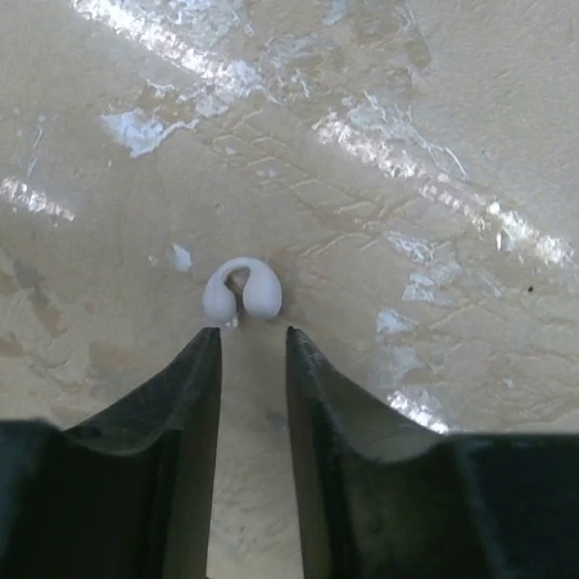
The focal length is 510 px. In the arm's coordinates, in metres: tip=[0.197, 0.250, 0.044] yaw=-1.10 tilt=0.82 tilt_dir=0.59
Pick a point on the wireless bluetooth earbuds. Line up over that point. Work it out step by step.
Wireless bluetooth earbuds: at (245, 271)
Spot straight below the gripper: (266, 323)
Offset right in the picture ~ -0.007 m
Offset up in the picture ~ 0.018 m
Picture right, in the arm's axes = (cos(yaw), sin(yaw)) = (cos(-1.10), sin(-1.10)) = (0.454, -0.891)
Picture up, in the arm's axes = (-sin(yaw), cos(yaw)) = (0.891, 0.454)
Move = offset right * picture right + offset up * picture up = -0.007 * (0.454, -0.891) + 0.018 * (0.891, 0.454) = (0.013, 0.014) m
Goal = tip + move = (0.197, 0.250) + (0.013, 0.014) = (0.210, 0.264) m
Distance to move = sqrt(0.013**2 + 0.014**2) = 0.019 m
Lined up before moving (within 0.02 m)? 0.019 < 0.02, so yes
